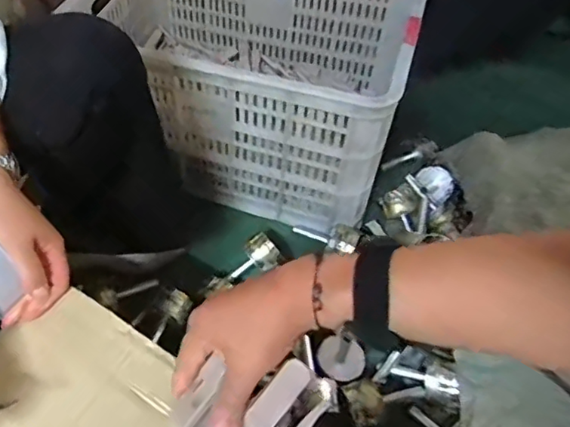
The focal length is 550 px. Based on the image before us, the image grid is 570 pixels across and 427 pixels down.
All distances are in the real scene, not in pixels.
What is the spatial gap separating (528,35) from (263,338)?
109.0 cm

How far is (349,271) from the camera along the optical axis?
0.374 m

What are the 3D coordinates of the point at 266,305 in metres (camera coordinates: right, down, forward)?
(-0.015, 0.063, 0.394)

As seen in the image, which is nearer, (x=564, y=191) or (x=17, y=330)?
(x=17, y=330)

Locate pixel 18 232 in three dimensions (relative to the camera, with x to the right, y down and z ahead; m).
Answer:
(-0.248, 0.019, 0.485)

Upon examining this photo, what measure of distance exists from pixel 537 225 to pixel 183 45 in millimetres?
734

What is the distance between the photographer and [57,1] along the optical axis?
49.87 inches

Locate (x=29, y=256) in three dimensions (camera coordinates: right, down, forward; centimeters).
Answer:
(-23.8, 4.1, 49.0)

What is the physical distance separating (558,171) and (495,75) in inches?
22.65

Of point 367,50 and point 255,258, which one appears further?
point 367,50

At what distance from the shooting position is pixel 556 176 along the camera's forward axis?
2.744 ft

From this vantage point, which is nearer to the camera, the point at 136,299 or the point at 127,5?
the point at 136,299

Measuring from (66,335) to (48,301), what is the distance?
0.122 ft

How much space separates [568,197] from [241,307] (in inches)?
23.45

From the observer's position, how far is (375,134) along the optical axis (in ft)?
2.489

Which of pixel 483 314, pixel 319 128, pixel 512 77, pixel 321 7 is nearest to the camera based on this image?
pixel 483 314

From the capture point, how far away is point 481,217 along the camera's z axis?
2.768 feet

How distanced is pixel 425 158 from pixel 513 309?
27.70 inches

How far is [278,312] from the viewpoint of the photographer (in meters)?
0.389

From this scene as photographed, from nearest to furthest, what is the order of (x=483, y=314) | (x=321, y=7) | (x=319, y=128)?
(x=483, y=314) → (x=319, y=128) → (x=321, y=7)

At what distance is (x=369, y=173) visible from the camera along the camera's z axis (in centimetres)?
82.7

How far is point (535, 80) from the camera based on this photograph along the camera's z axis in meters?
1.315

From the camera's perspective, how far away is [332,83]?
1.101m
